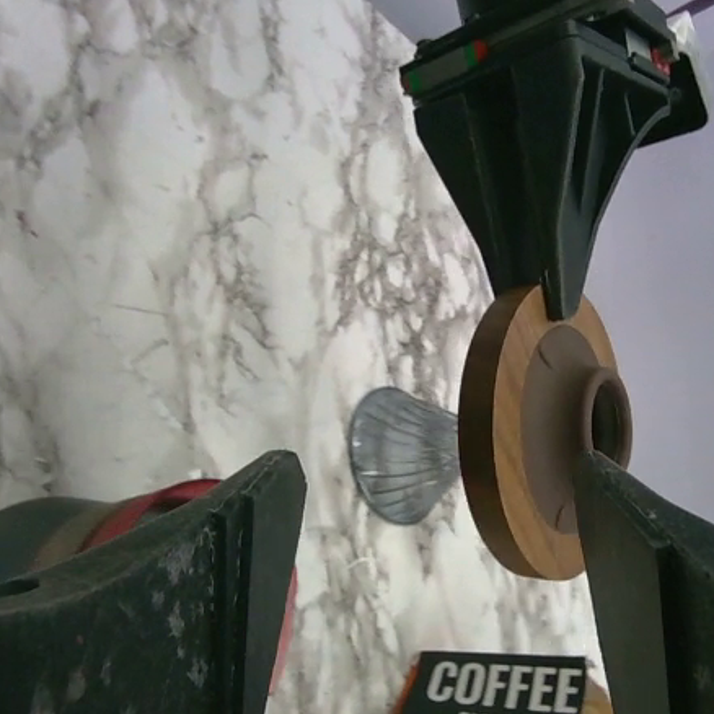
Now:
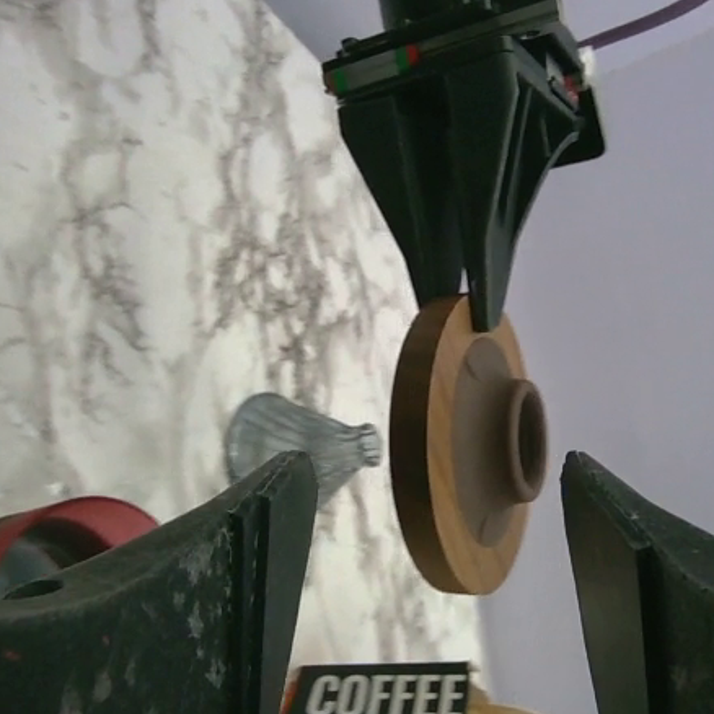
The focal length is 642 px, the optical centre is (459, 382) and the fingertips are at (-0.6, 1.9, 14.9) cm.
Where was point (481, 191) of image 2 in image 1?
[550, 180]
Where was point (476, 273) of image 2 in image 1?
[549, 261]
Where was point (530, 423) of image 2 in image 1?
[613, 410]
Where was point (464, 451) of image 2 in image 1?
[535, 439]
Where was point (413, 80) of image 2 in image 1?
[482, 75]
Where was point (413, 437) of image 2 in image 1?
[480, 427]
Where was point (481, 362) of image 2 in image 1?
[557, 350]
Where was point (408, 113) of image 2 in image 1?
[478, 108]
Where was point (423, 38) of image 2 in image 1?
[491, 31]
